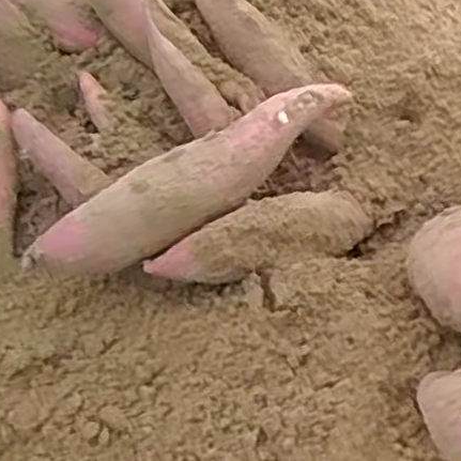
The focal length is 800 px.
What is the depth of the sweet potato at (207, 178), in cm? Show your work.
Edges: (46, 269), (350, 91)
Physical size ≈ 29.2 cm
Apparent size = √((350 - 46)² + (269 - 91)²) = 352 px
Distance = focal length × physical size / apparent size = 800 × 29.2 / 352 = 66.4 cm
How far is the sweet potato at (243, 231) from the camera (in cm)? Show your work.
Edges: (143, 269), (369, 215)
Physical size ≈ 18.9 cm
Apparent size = √((369 - 143)² + (269 - 215)²) = 232 px
Distance = focal length × physical size / apparent size = 800 × 18.9 / 232 = 65.2 cm
